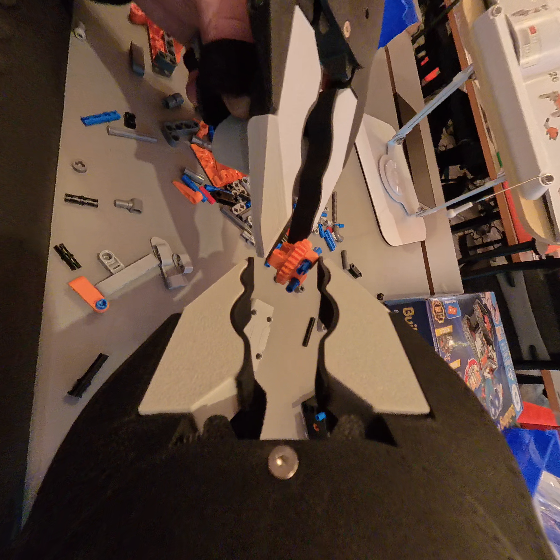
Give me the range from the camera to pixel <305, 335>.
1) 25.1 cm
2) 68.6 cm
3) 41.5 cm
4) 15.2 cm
1)
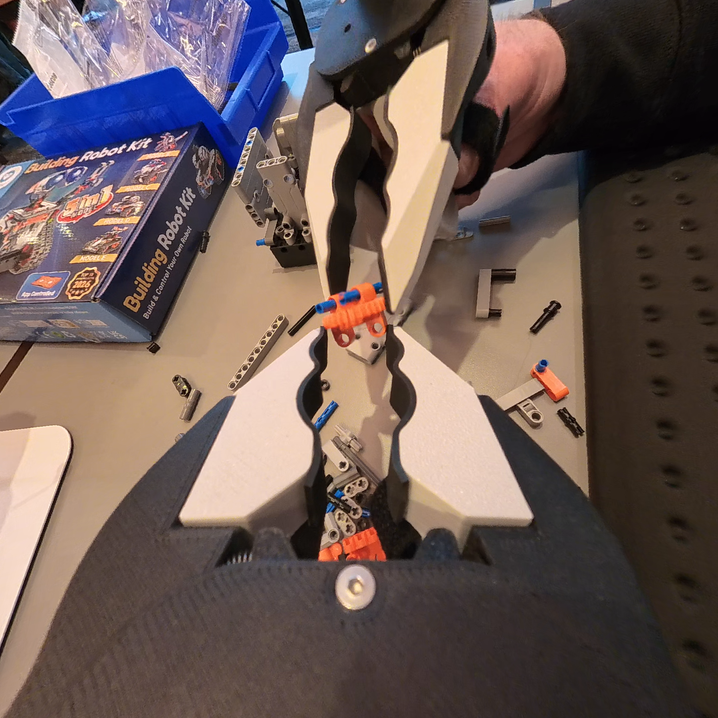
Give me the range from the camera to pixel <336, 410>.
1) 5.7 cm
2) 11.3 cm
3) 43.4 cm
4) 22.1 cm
4)
